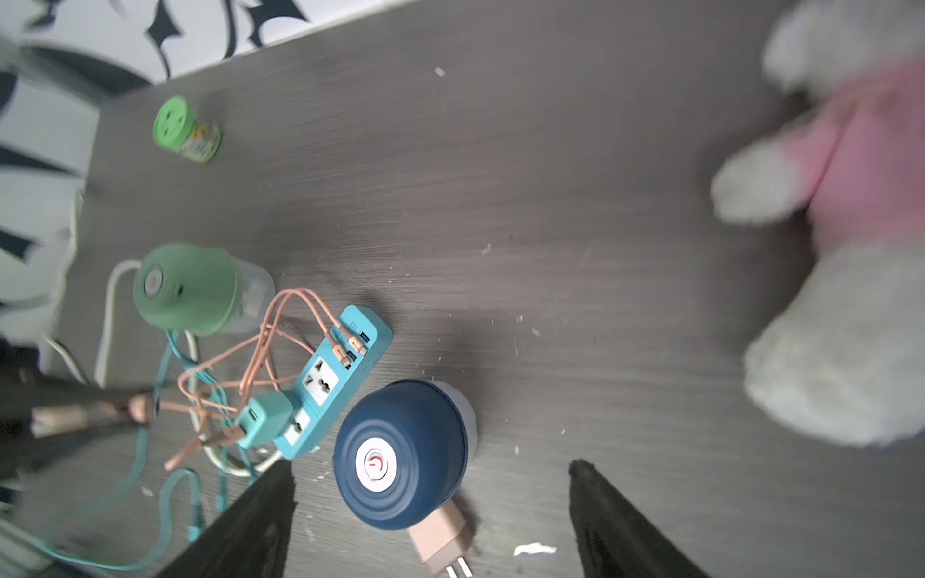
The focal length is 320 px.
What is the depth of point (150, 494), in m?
0.422
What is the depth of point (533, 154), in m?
0.330
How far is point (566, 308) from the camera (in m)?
0.293
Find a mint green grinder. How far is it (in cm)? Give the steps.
Position in the image: (200, 292)
Edges: (196, 334), (212, 248)
Apparent size = √((212 - 196)² + (334 - 248)²) = 87 px
Physical size ≈ 8.5 cm
Distance = focal length × physical size / apparent size = 320 × 8.5 / 87 = 31.3 cm
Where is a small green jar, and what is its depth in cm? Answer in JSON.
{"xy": [188, 135], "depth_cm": 44.9}
